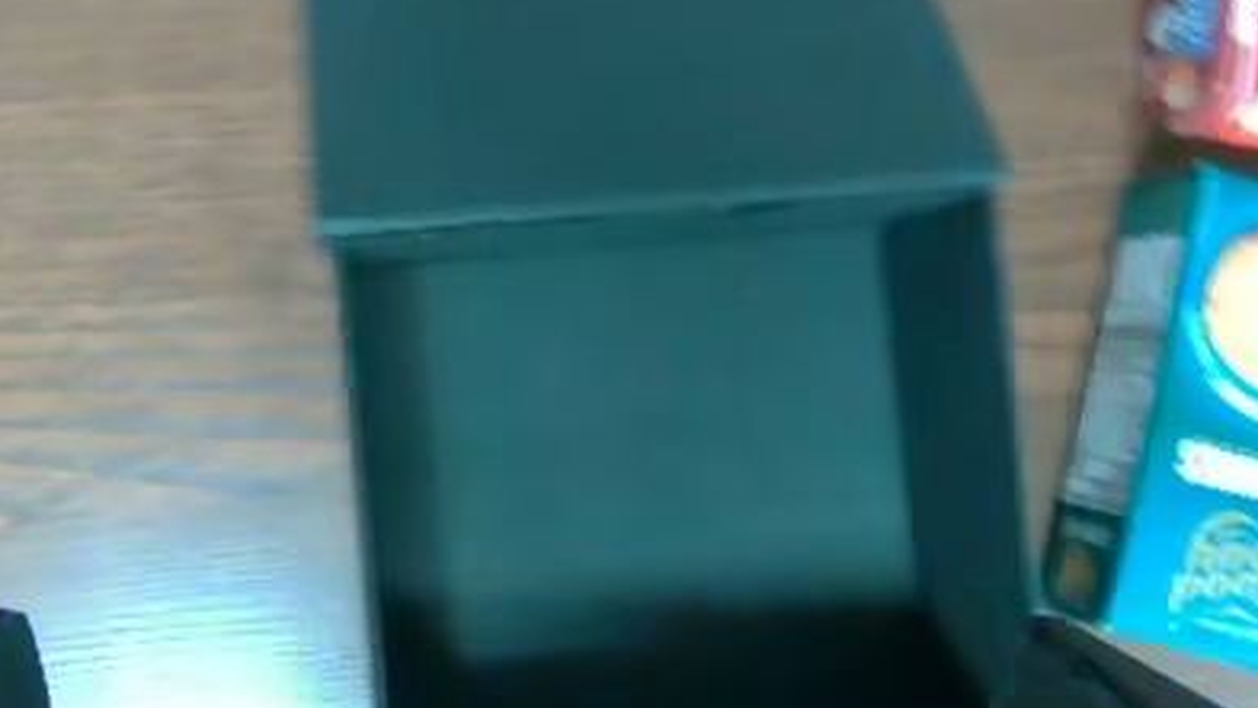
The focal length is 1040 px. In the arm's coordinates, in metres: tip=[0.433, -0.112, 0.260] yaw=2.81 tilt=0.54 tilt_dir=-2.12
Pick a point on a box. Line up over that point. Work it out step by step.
Box: pixel (664, 164)
Going straight down, the gripper lands at: (407, 447)
Error right in the picture ≈ 0.069 m
Error up in the picture ≈ 0.085 m
Picture right, in the arm's axes = (cos(yaw), sin(yaw)) = (cos(2.81), sin(2.81)) = (-0.946, 0.326)
Picture up, in the arm's axes = (-sin(yaw), cos(yaw)) = (-0.326, -0.946)
Move = error right × picture right + error up × picture up = 0.069 × (-0.946, 0.326) + 0.085 × (-0.326, -0.946) = (-0.093, -0.058) m
Goal = tip + move = (0.433, -0.112) + (-0.093, -0.058) = (0.340, -0.170) m
Distance to move = √((-0.093)² + (-0.058)²) = 0.110 m
Already lined up (within 0.02 m)? 0.110 ≥ 0.02, so no
